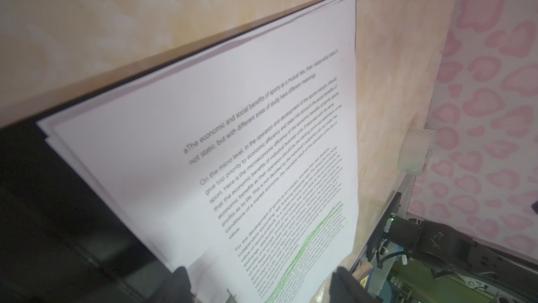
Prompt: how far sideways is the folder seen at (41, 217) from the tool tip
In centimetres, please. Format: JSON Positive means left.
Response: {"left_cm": 7.4}

